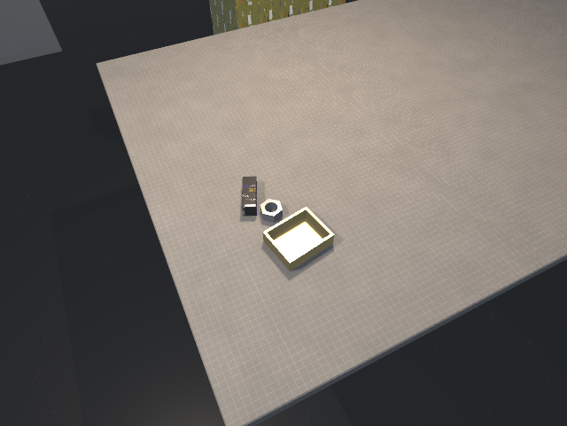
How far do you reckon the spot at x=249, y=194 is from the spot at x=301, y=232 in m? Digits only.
0.126
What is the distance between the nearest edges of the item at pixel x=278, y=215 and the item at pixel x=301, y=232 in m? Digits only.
0.023
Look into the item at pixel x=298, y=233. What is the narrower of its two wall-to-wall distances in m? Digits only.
0.070
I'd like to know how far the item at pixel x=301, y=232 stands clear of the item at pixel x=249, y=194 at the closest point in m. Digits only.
0.056
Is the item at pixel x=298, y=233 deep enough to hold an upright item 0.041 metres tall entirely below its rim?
no
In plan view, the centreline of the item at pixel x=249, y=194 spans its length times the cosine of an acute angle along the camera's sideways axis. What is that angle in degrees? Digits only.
88
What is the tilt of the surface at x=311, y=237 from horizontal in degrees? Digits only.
0
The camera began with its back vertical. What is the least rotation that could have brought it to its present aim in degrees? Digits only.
51
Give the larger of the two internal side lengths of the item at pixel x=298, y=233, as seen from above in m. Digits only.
0.088
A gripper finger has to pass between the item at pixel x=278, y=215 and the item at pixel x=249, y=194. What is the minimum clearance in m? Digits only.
0.007
